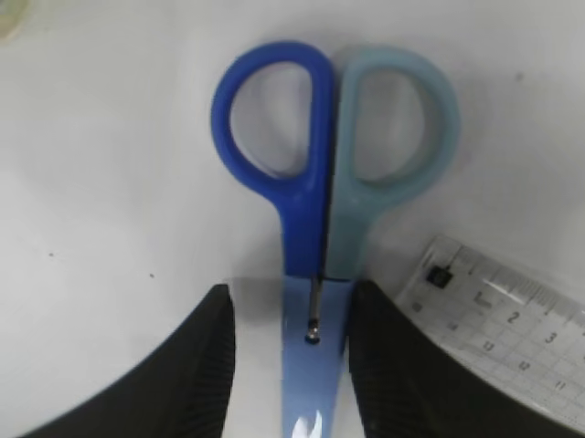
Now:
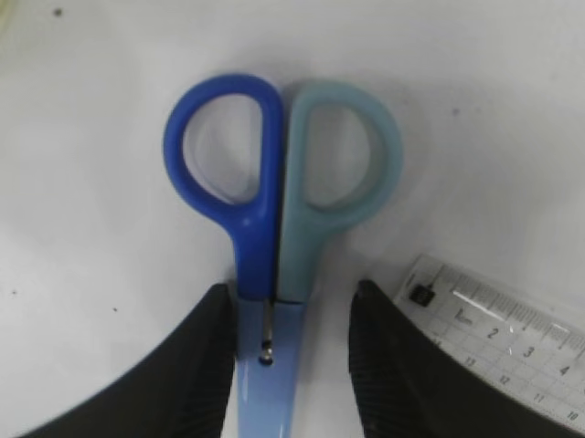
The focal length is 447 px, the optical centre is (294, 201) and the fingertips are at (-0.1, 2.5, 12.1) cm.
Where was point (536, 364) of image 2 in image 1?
[558, 350]
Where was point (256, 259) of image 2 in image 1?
[303, 235]
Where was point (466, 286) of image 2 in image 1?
[486, 268]
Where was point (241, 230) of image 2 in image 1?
[288, 205]
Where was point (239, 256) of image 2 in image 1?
[285, 232]
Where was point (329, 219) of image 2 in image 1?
[380, 194]
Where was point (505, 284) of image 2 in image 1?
[529, 266]
